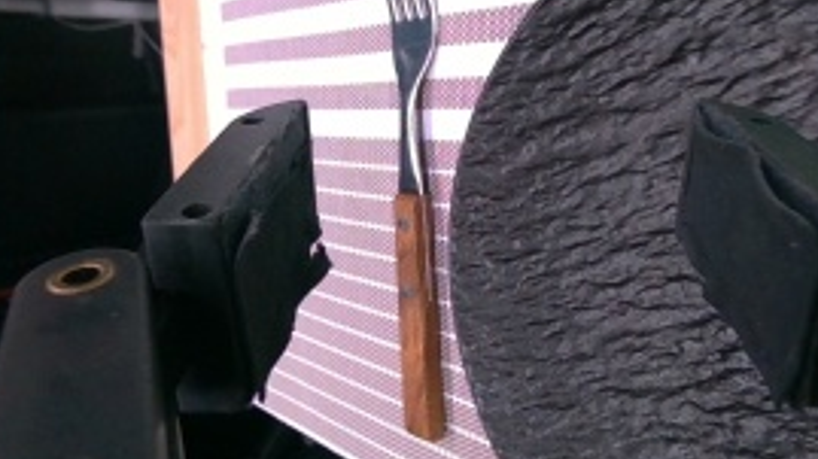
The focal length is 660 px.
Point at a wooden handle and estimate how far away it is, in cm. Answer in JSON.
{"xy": [418, 293], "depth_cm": 25.5}
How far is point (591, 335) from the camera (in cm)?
19.3
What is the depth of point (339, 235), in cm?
30.0
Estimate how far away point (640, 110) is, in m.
0.17
